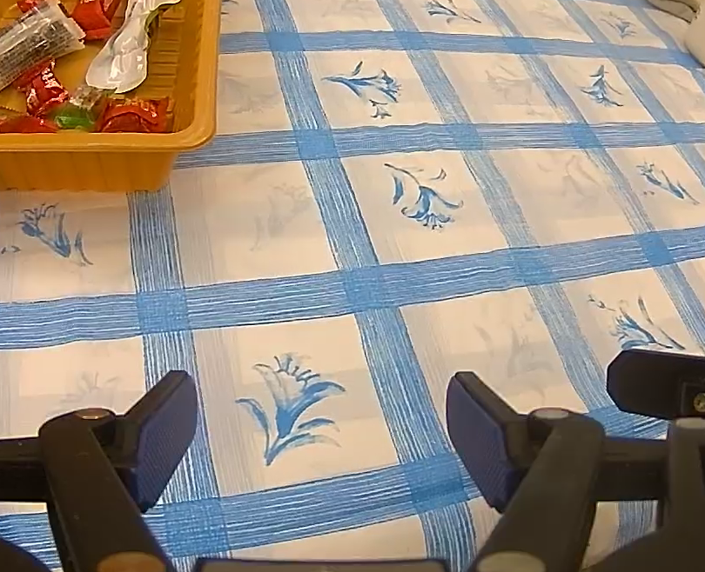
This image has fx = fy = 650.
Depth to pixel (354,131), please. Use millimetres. Somewhere near 443 millimeters.
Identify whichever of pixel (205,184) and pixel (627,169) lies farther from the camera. The farther one is pixel (627,169).
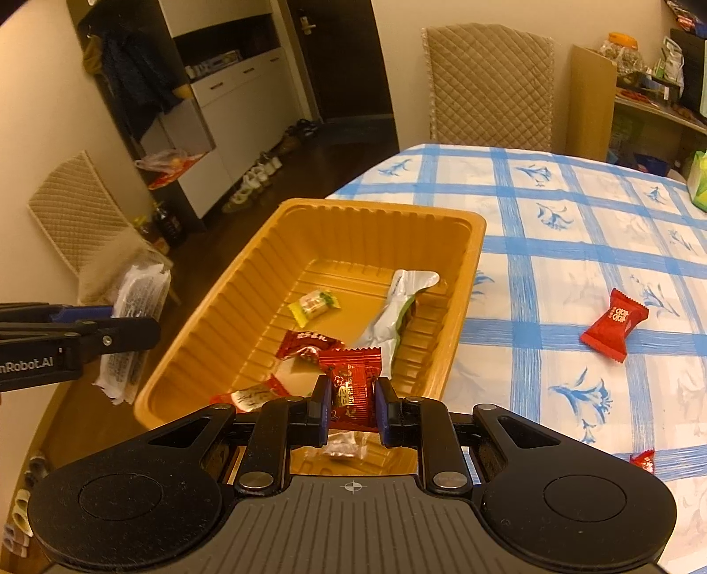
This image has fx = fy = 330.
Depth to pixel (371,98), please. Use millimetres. Somewhere near 2553 millimeters.
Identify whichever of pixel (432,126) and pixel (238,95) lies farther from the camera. The farther one is pixel (238,95).
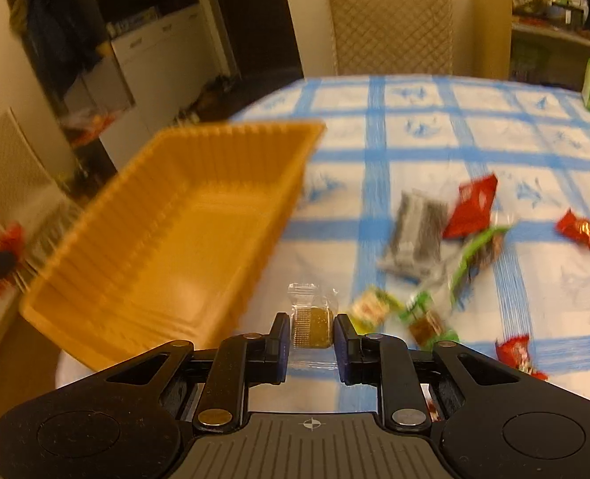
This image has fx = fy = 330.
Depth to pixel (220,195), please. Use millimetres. Somewhere near 367 millimeters.
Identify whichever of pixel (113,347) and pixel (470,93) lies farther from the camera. The farther one is pixel (470,93).
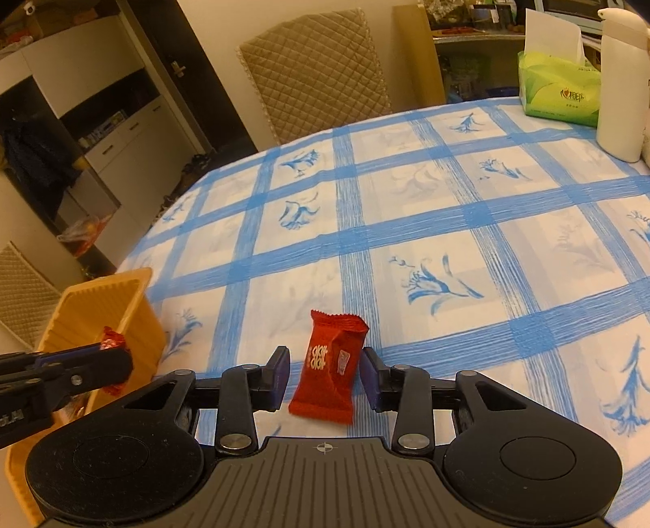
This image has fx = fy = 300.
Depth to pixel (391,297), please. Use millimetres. Somewhere near 211 millimeters.
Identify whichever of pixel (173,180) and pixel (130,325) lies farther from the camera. The farther one is pixel (173,180).
